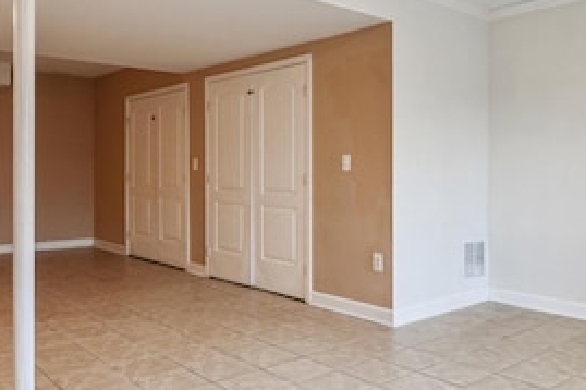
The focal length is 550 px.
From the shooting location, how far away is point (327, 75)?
457 centimetres

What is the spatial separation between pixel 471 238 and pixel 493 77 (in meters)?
1.45

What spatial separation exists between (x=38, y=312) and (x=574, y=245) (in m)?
4.34

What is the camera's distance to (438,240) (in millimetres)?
4445

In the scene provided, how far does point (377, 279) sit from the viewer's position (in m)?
4.26

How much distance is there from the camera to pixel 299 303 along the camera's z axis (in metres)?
4.86

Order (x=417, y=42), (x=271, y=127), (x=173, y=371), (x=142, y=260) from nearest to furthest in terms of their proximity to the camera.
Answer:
1. (x=173, y=371)
2. (x=417, y=42)
3. (x=271, y=127)
4. (x=142, y=260)

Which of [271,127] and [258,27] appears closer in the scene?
[258,27]

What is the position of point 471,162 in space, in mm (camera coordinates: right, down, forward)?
(1568, -295, 4682)

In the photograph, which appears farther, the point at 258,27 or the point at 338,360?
the point at 258,27

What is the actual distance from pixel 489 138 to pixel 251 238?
2.43 m

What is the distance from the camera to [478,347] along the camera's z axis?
364 centimetres

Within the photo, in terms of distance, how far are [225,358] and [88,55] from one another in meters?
3.43

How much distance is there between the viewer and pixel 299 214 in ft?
16.1

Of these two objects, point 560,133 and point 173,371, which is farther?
point 560,133

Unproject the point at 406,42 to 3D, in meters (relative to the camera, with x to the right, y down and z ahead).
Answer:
(0.88, -1.18, 4.10)

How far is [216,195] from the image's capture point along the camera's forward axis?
593 cm

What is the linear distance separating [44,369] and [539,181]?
150 inches

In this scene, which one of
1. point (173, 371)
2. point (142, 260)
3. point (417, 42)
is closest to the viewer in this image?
point (173, 371)

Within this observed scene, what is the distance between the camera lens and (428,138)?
4.31 meters

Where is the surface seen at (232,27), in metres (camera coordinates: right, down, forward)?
(-0.45, -1.31, 4.24)

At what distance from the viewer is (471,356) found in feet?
11.4

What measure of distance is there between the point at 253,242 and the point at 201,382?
2.38 m
